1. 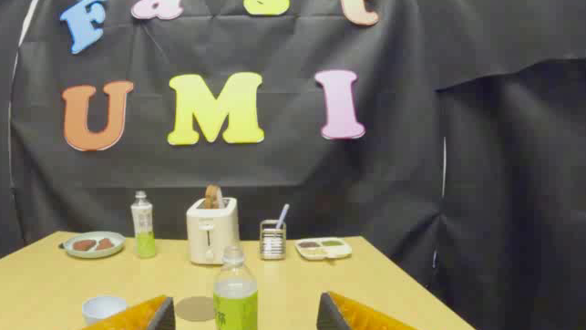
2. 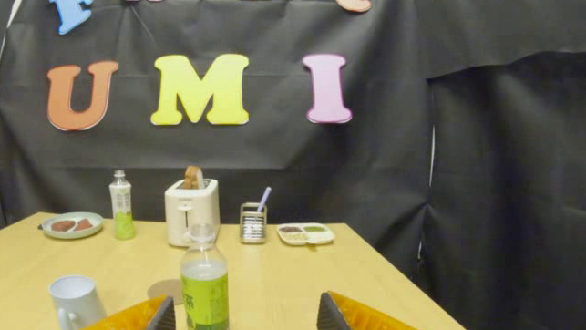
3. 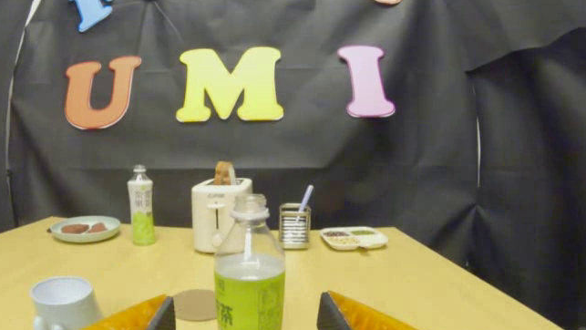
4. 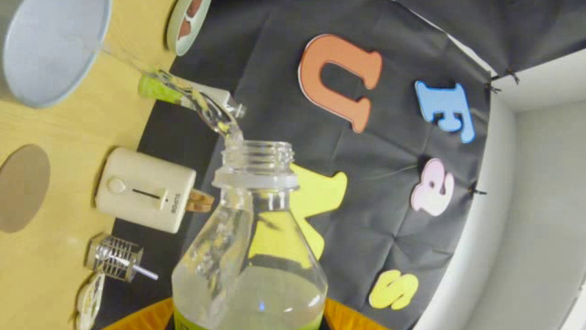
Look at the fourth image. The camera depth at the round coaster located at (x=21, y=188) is nine inches.
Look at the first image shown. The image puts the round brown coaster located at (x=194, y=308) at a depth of nineteen inches.
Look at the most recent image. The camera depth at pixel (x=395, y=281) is forty-one inches.
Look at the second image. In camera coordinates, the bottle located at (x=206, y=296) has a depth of twelve inches.
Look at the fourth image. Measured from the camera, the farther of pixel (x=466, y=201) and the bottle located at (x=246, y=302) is pixel (x=466, y=201).
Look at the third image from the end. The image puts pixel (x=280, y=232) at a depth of thirty-two inches.
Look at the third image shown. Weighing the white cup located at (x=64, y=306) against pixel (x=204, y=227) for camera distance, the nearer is the white cup located at (x=64, y=306).
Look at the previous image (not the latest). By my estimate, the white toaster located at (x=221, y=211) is twenty-three inches from the camera.
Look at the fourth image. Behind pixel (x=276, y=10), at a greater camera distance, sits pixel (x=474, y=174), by sixteen inches.
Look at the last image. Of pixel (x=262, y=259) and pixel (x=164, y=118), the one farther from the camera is pixel (x=164, y=118).
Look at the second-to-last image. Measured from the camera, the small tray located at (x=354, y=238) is twenty-seven inches away.
